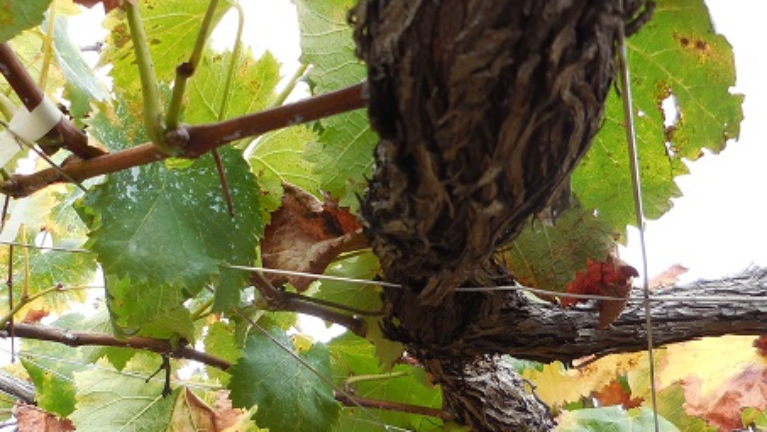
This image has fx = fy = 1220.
Operator: distance from camera to the brown dried leaf seen at 307,236? Tell me briefly.
Robot: Close to 0.709 m.
Operator: Straight-line distance, the green grape leaf seen at 332,48 to the vine stem seen at 197,139? Answer in a sentence.
Robot: That's roughly 0.123 m.
Operator: how far away is the vine stem seen at 197,139 from the camera in this shot
Tell me briefly.
Robot: Depth: 0.530 m.
Operator: Compute the depth of the green grape leaf seen at 332,48 in camera coordinates. Tell me briefly.
Robot: 0.624 m from the camera.
Operator: Please report the distance between the lens and the white plastic clip seen at 21,132. Tell me briefly.
Robot: 0.546 m.
Operator: Report the depth value at the spot at pixel 667,407. Tell me briefly.
Robot: 0.862 m.
Operator: What's the depth to the spot at pixel 104,390? Answer in a sentence.
Robot: That's 0.888 m.
Operator: Find the distance between the spot at pixel 464,114 and the camera. Answer in a sentence.
Robot: I'd estimate 0.443 m.
